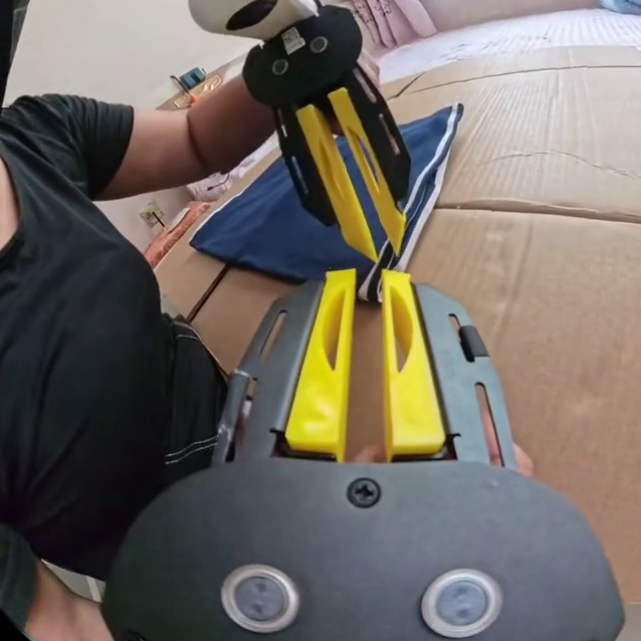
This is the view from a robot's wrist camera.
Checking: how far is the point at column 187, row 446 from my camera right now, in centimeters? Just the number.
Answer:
48.5
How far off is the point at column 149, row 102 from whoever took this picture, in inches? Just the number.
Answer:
79.0
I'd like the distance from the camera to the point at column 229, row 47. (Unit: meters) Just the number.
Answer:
2.193
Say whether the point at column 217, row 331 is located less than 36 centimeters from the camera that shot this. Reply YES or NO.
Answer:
NO
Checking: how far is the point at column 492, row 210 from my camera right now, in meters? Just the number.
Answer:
0.369
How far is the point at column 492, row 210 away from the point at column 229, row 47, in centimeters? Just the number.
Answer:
365.9
